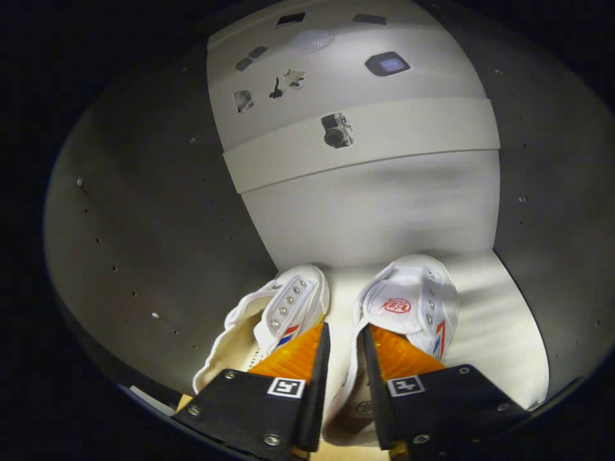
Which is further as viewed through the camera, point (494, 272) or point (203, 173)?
point (203, 173)

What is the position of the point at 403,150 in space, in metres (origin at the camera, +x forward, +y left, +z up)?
(0.181, -0.093, 0.094)

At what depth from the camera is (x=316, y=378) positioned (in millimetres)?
73

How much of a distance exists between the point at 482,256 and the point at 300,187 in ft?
0.81

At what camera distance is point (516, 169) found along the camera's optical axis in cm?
11.3

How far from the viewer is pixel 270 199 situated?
26.7cm

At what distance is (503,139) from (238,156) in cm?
30.8

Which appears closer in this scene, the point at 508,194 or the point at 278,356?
the point at 278,356

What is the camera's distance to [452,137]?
153 mm

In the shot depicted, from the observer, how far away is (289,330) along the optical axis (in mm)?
156

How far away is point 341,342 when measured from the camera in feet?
0.58

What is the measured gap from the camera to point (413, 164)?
18.4cm

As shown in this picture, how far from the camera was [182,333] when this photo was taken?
16.2 centimetres

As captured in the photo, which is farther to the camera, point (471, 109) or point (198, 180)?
point (198, 180)

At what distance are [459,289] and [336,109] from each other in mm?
257

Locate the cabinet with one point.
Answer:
[139,223]

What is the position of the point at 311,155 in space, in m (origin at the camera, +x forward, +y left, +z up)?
(0.218, -0.002, 0.094)

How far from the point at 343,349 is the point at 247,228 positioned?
0.22 metres
